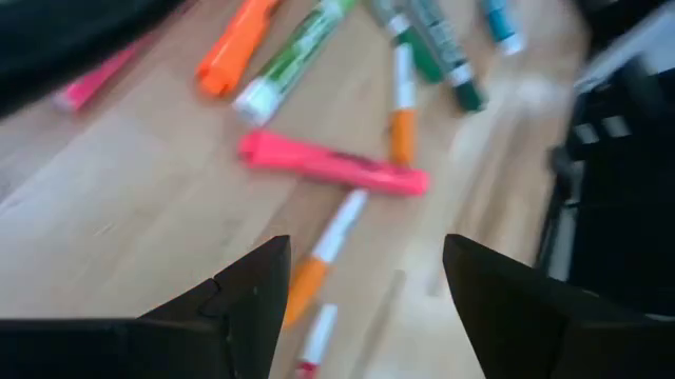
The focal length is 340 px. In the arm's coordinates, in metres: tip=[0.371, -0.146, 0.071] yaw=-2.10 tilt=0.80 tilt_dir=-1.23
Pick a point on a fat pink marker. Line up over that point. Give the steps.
Fat pink marker: at (333, 166)
Going straight down, the gripper lands at: (272, 259)
Error right in the image: about 0.026 m
Error up in the image: about 0.050 m
Image right, in the arm's axes = (cos(yaw), sin(yaw)) = (cos(-2.10), sin(-2.10)) = (-0.505, -0.863)
Image up, in the arm's axes = (-sin(yaw), cos(yaw)) = (0.863, -0.505)
Move = error right * image right + error up * image up = 0.026 * (-0.505, -0.863) + 0.050 * (0.863, -0.505) = (0.030, -0.048) m
New position = tip + move = (0.371, -0.146) + (0.030, -0.048) = (0.401, -0.194) m
Distance to move = sqrt(0.030^2 + (-0.048)^2) = 0.057 m
Already lined up (within 0.02 m)? 0.057 >= 0.02, so no
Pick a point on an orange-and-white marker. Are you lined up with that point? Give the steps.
Orange-and-white marker: at (321, 254)
Going straight down, the gripper lands at: (272, 259)
Error right in the image: about 0.024 m
Error up in the image: about 0.004 m
Image right, in the arm's axes = (cos(yaw), sin(yaw)) = (cos(-2.10), sin(-2.10)) = (-0.505, -0.863)
Image up, in the arm's axes = (-sin(yaw), cos(yaw)) = (0.863, -0.505)
Move = error right * image right + error up * image up = 0.024 * (-0.505, -0.863) + 0.004 * (0.863, -0.505) = (-0.009, -0.023) m
New position = tip + move = (0.371, -0.146) + (-0.009, -0.023) = (0.362, -0.169) m
Distance to move = sqrt((-0.009)^2 + (-0.023)^2) = 0.025 m
Lined up (within 0.02 m)? 0.025 >= 0.02, so no
